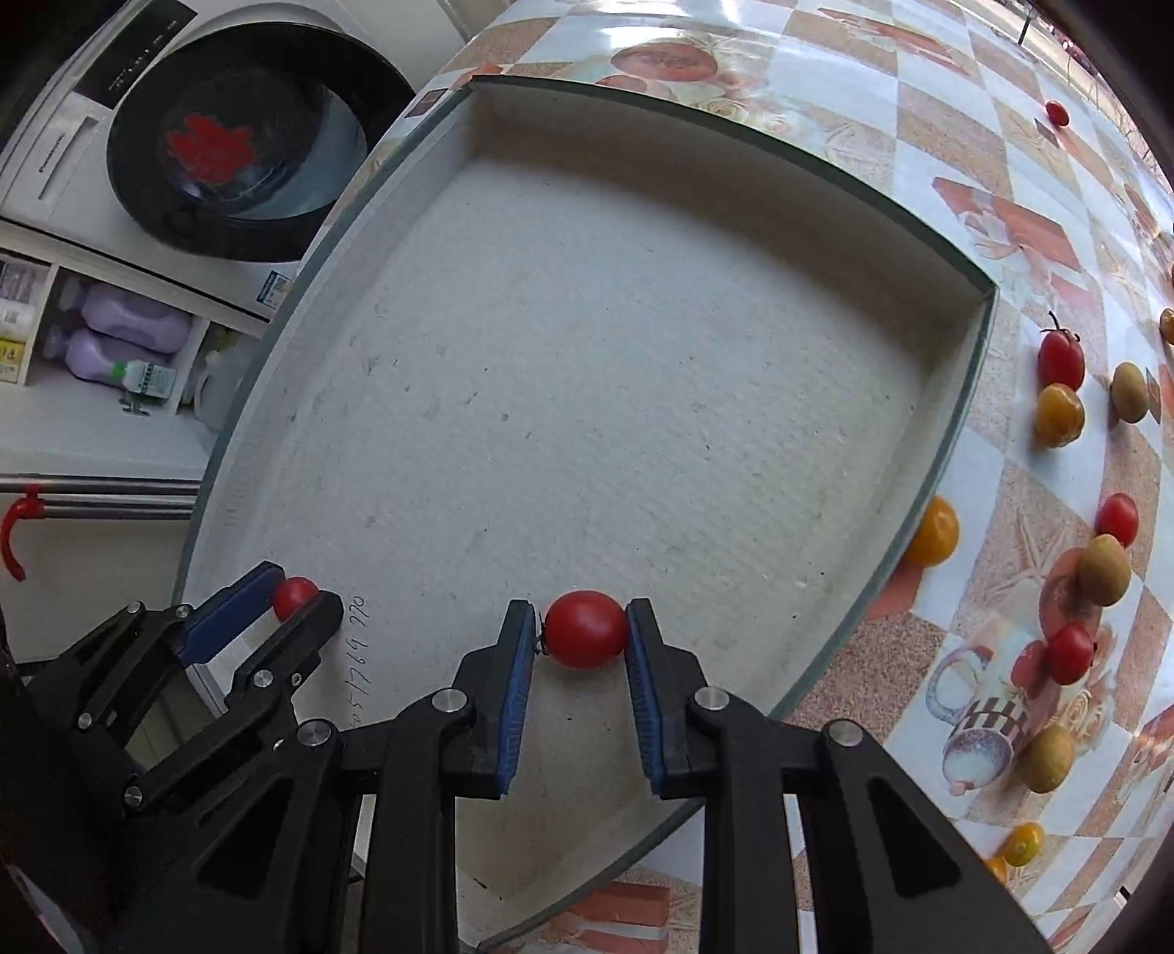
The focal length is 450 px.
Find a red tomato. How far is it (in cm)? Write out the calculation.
Location: (585, 630)
Edge pixels: (585, 591), (585, 668)
Apparent size = 668 - 591 = 77 px
Actual size ≈ 2.0 cm
Depth = focal length · actual size / apparent size = 450 · 2.0 / 77 = 11.7 cm
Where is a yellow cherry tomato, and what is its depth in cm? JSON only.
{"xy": [935, 538], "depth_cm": 9.5}
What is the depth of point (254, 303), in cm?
63.3
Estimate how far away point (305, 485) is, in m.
0.164
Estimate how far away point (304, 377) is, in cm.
16.3
